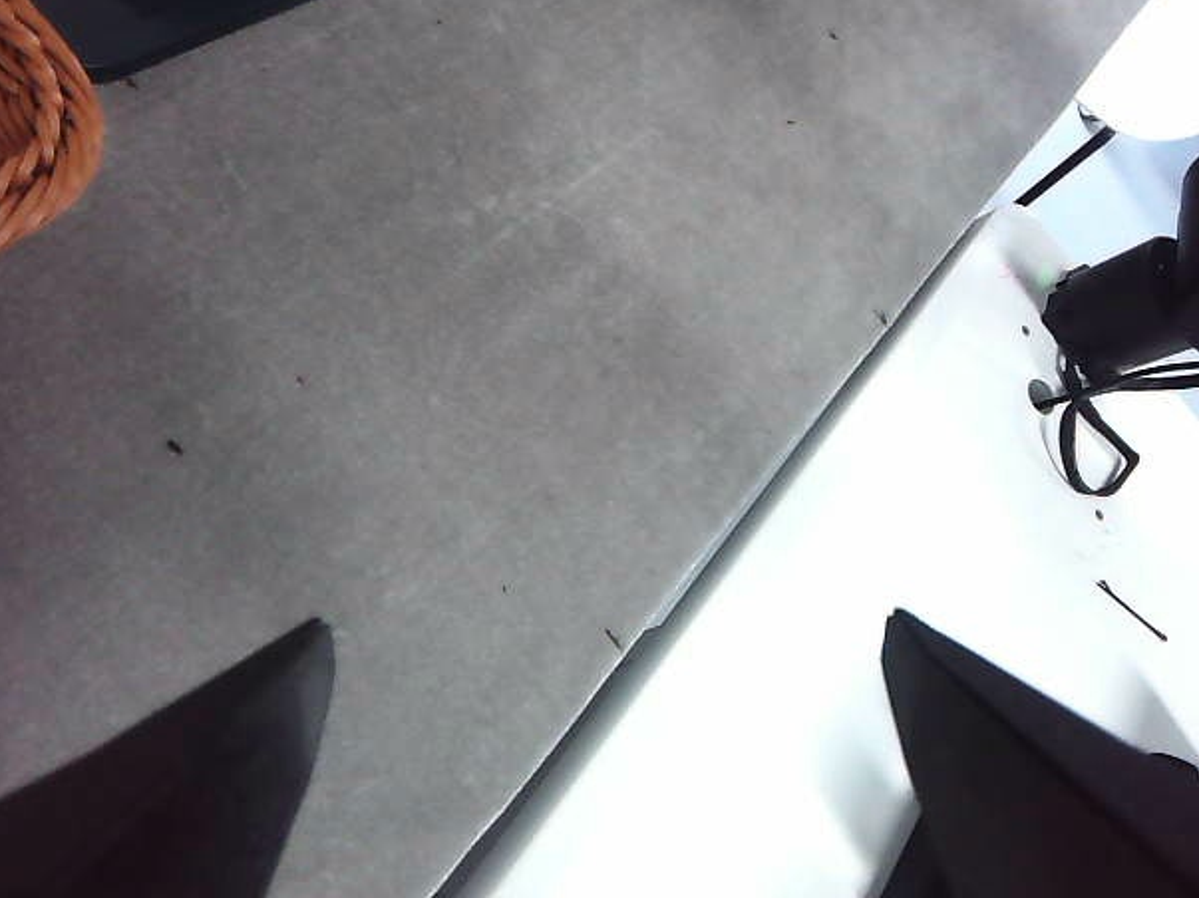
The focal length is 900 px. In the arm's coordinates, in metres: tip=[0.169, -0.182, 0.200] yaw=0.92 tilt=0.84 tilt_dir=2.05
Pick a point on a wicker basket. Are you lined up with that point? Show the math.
Wicker basket: at (28, 102)
Spot straight below the gripper: (354, 721)
Gap right in the picture ≈ -0.108 m
Gap up in the picture ≈ 0.137 m
Picture right, in the arm's axes = (cos(yaw), sin(yaw)) = (cos(0.92), sin(0.92)) = (0.606, 0.796)
Picture up, in the arm's axes = (-sin(yaw), cos(yaw)) = (-0.796, 0.606)
Move = gap right × picture right + gap up × picture up = -0.108 × (0.606, 0.796) + 0.137 × (-0.796, 0.606) = (-0.174, -0.003) m
Goal = tip + move = (0.169, -0.182) + (-0.174, -0.003) = (-0.005, -0.185) m
Length of the move = √((-0.174)² + (-0.003)²) = 0.174 m
Lined up (within 0.02 m)? 0.174 ≥ 0.02, so no
